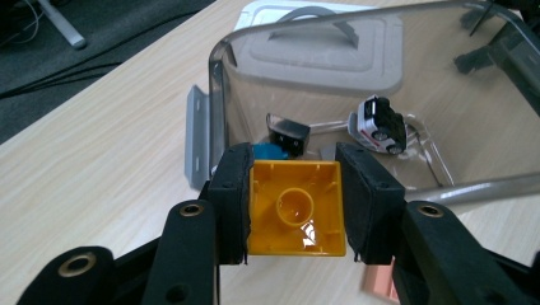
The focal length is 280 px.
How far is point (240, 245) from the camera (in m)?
0.08
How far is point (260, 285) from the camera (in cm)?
24.8
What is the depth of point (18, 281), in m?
0.27
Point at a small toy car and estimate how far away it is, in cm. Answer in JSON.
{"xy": [376, 127], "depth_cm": 25.7}
